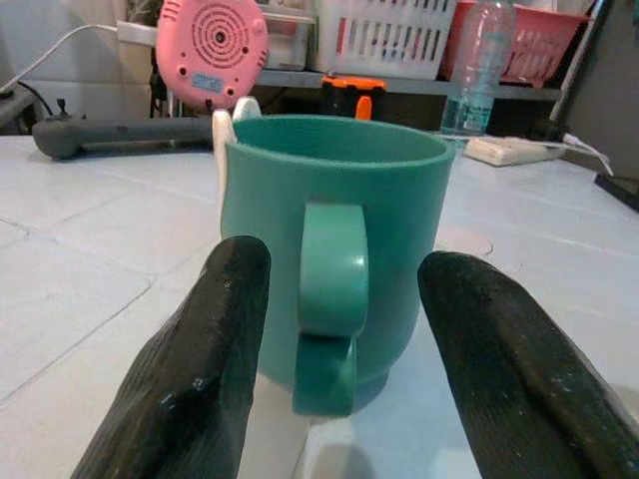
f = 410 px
1. In this picture, how far from the camera is point x=110, y=428? Use mm. Roughly is fine.
The depth is 56 millimetres.
2. For point x=445, y=32 and point x=321, y=355, which is farther from the camera?
The farther one is point x=445, y=32.
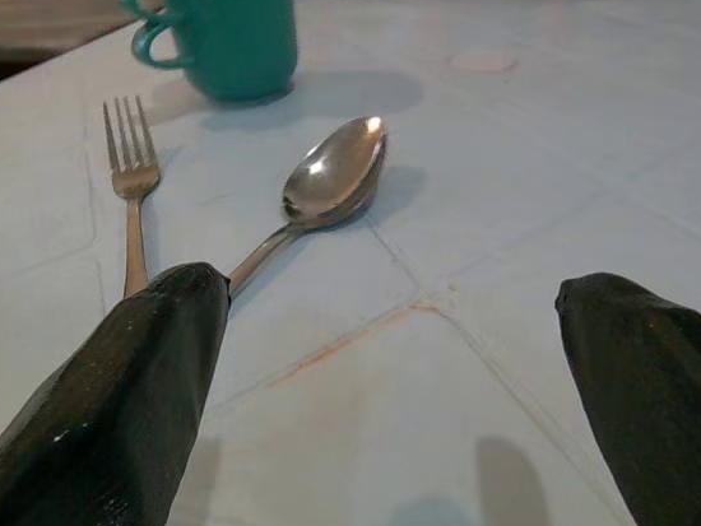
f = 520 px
3. In this picture, how far from the camera is point x=249, y=92? Use mm. Roughly is fine.
The depth is 323 millimetres.
4. For point x=152, y=518 and point x=422, y=147, which is farther from the camera?
The farther one is point x=422, y=147.
